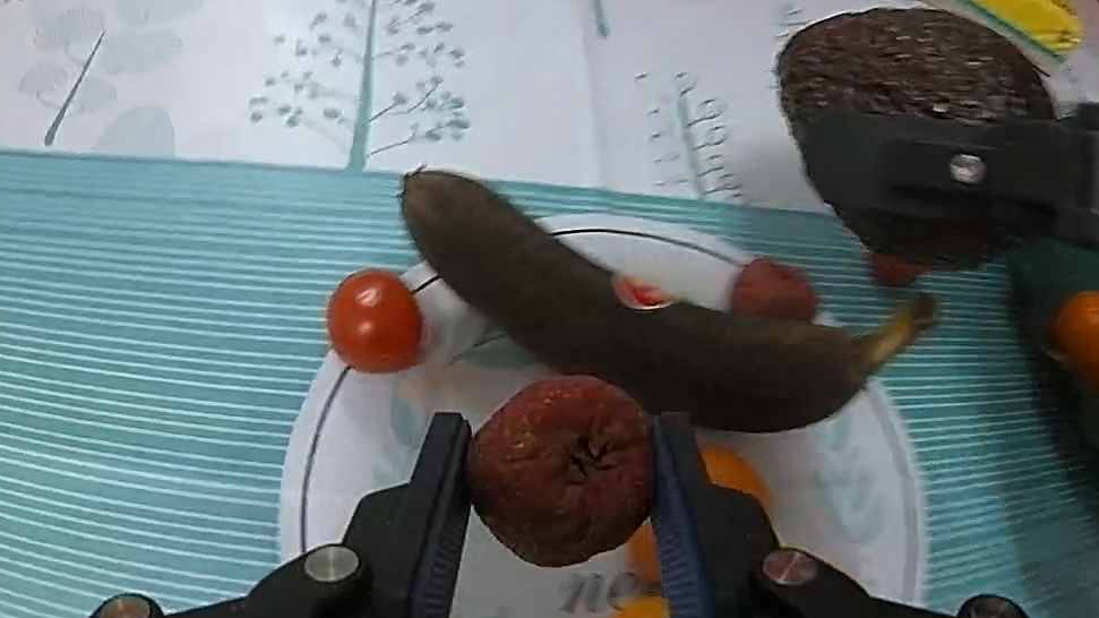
Q: Tell me the width of the wrinkled brown fruit at (x=561, y=465) in the real world. In centimetres, please.
A: 3 cm
Q: i wonder if the cherry tomato at (x=372, y=317) is wider than 4 cm
A: no
Q: which is deeper the cherry tomato at (x=372, y=317) or the wrinkled brown fruit at (x=561, y=465)
A: the cherry tomato
